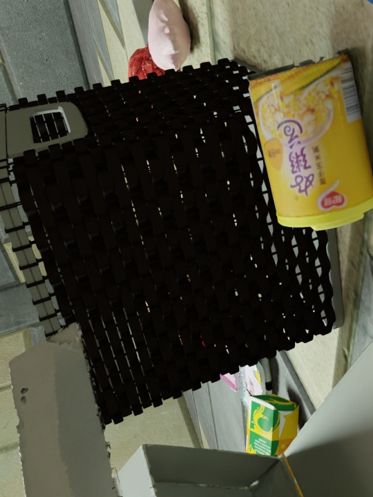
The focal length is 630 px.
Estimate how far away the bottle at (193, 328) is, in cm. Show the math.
Endpoints: (192, 309), (202, 346)
Actual span ≈ 6.7 cm
Span in pixels = √((202 − 192)² + (346 − 309)²) = 38 px
Depth = focal length × actual span ÷ span in pixels = 630 × 6.7 ÷ 38 = 111.1 cm
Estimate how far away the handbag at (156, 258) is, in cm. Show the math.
Endpoints: (146, 217), (165, 306)
Actual span ≈ 16.7 cm
Span in pixels = √((165 − 146)² + (306 − 217)²) = 91 px
Depth = focal length × actual span ÷ span in pixels = 630 × 16.7 ÷ 91 = 115.6 cm
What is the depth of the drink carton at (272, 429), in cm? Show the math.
Endpoints: (273, 394), (273, 456)
Actual span ≈ 8.2 cm
Span in pixels = 456 − 394 = 62 px
Depth = focal length × actual span ÷ span in pixels = 630 × 8.2 ÷ 62 = 83.3 cm
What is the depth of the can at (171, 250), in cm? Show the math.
Endpoints: (144, 247), (193, 247)
Actual span ≈ 7.9 cm
Span in pixels = 193 − 144 = 49 px
Depth = focal length × actual span ÷ span in pixels = 630 × 7.9 ÷ 49 = 101.6 cm
